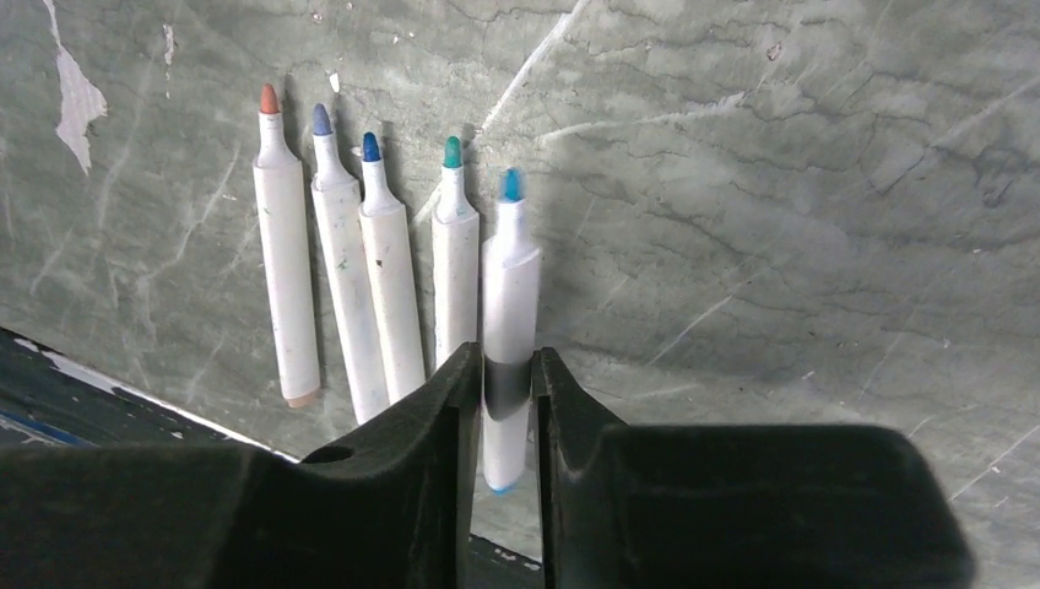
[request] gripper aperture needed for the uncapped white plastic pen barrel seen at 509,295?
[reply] 0.014 m
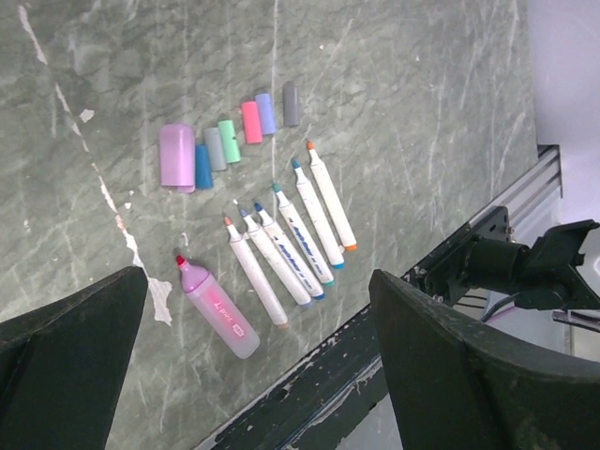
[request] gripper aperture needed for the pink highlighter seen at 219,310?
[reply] 0.023 m
